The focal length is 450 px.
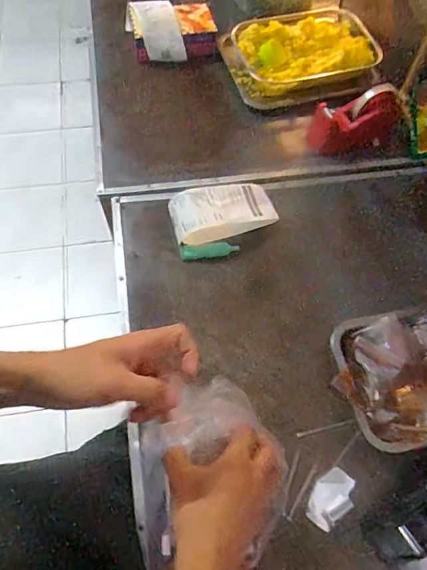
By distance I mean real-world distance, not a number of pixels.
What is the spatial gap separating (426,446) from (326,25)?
891 millimetres

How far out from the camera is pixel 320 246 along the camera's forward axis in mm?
779

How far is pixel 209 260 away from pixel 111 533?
466 mm

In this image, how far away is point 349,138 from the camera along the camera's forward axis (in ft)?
2.864

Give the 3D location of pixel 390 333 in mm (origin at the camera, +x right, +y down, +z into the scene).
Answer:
(271, 74, 693)

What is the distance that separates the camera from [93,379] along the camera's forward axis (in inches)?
14.87

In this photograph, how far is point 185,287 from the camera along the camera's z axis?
0.752 m

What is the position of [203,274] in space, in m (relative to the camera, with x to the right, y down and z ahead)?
(-0.017, -0.017, 0.764)

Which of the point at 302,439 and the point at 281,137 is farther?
the point at 281,137

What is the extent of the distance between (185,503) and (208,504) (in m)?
0.021

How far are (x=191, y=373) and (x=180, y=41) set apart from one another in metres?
0.825

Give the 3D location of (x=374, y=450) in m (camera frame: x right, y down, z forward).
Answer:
(0.226, 0.232, 0.636)

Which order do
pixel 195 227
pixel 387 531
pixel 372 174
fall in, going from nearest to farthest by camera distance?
1. pixel 387 531
2. pixel 195 227
3. pixel 372 174

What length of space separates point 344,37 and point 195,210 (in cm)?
57.8

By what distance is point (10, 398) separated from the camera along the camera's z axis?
38.5 centimetres

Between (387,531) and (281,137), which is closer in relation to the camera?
(387,531)

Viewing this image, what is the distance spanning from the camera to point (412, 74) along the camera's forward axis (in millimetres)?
830

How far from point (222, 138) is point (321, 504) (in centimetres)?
76.8

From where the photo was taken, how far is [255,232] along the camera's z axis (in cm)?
79.7

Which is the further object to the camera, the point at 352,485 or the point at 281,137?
the point at 281,137

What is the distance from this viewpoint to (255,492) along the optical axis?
0.436 metres

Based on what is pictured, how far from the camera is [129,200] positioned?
81.7 centimetres

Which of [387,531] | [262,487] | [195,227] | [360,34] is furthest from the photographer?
[360,34]
